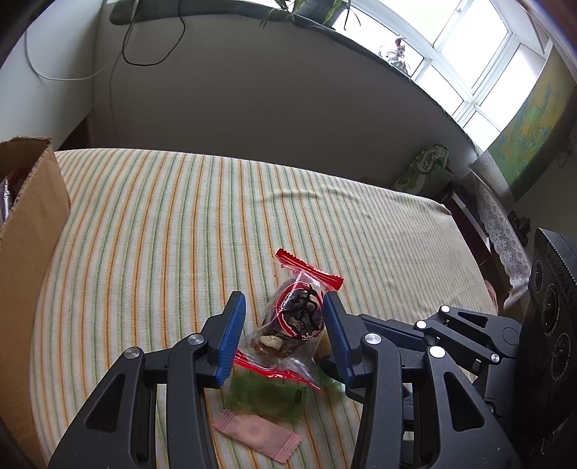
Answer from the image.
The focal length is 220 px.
[request] What's the z-distance of the point at <439, 93> from the camera?
1. 68.6 centimeters
2. 115.6 centimeters
[reply] 2.
[request] How far does the point at <285, 83> lie from the point of view of this shot?
1. 22.1 centimeters
2. 10.7 centimeters
3. 45.8 centimeters
[reply] 3.
[request] Has the point at <346, 143> got more than 140 centimeters of space between it and the camera?
1. No
2. Yes
[reply] 1.
[request] Which lies at the greater depth: the point at <252, 378> or the point at <298, 131>?
1. the point at <252, 378>
2. the point at <298, 131>
[reply] 2.
[request] The point at <443, 331> is how far from the point at <298, 131>?
1. 61.1 centimeters
2. 39.1 centimeters
[reply] 1.
